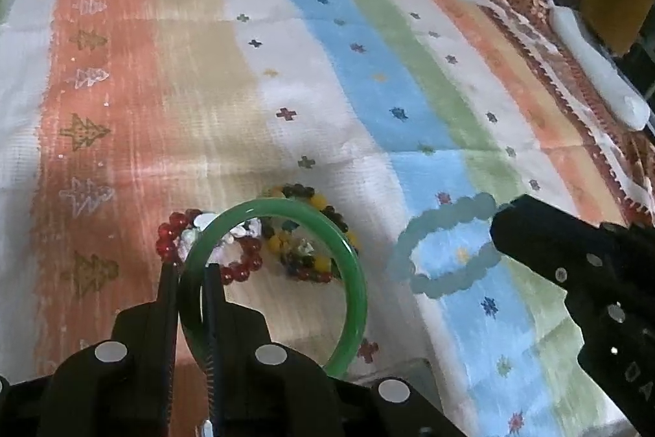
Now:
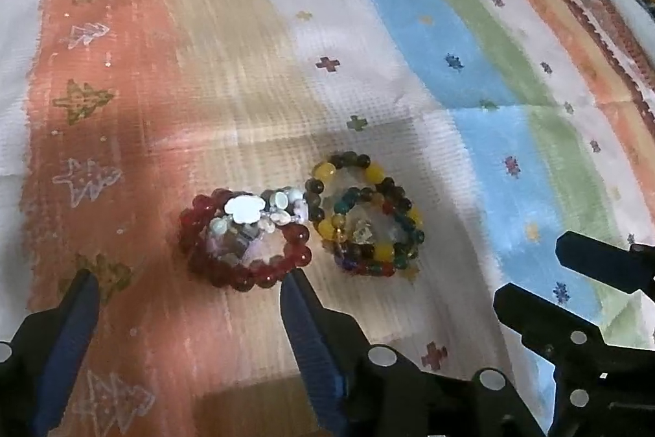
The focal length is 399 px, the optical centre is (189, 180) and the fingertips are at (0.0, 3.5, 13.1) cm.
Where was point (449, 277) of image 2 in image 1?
[380, 288]
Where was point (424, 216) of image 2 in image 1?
[358, 237]
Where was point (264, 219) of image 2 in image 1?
[225, 232]
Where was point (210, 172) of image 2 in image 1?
[184, 196]
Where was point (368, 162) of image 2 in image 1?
[313, 193]
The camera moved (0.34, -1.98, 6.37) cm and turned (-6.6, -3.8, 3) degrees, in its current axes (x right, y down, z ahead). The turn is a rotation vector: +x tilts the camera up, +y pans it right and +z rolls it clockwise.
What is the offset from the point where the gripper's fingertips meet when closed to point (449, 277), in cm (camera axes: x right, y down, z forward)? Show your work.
Same point in image 1: (380, 288)
Lens distortion: too large to triangulate
Estimated depth: about 21.5 cm
Right of the camera: about 17.0 cm
Down from the camera: about 6.3 cm
Offset = (right, down, depth) - fingertips = (17.0, 6.3, 21.5) - (0.0, 3.5, 13.1) = (17.0, 2.8, 8.4) cm
Between the fingers? no
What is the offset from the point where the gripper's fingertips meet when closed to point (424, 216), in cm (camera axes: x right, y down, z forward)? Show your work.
Same point in image 1: (358, 237)
Lens distortion: too large to triangulate
Estimated depth: about 23.5 cm
Right of the camera: about 15.8 cm
Down from the camera: about 2.4 cm
Offset = (right, down, depth) - fingertips = (15.8, 2.4, 23.5) - (0.0, 3.5, 13.1) = (15.8, -1.1, 10.4) cm
Between the fingers? no
